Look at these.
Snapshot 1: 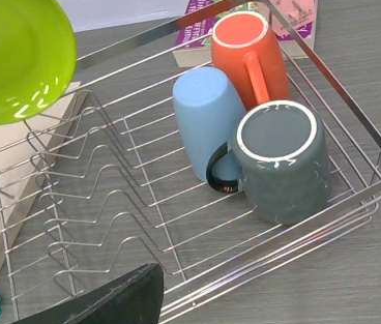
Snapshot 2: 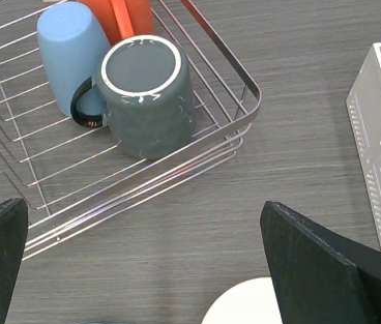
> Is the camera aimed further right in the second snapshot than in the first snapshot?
yes
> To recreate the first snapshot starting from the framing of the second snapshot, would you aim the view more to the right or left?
left
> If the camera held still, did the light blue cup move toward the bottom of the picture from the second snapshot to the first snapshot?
yes
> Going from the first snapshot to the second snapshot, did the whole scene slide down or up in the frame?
up
